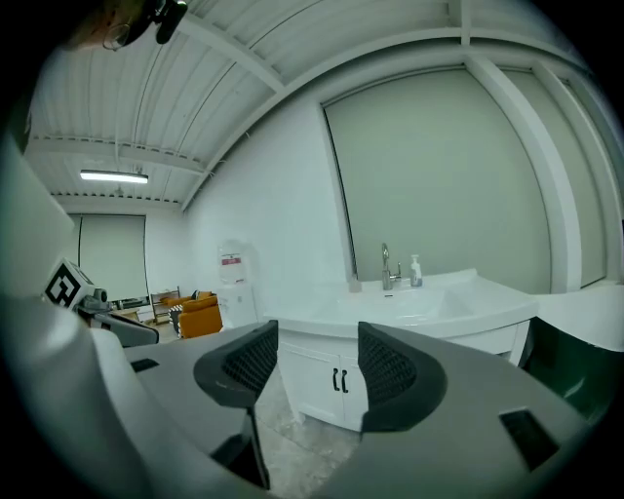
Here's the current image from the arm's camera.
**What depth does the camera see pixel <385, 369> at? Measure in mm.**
approx. 73mm

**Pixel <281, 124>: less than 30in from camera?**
no

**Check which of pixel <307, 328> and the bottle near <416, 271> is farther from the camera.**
the bottle near <416, 271>

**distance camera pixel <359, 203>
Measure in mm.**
approx. 1037mm

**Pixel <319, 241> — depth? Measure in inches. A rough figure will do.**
approx. 41in

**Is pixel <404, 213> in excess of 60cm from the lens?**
yes

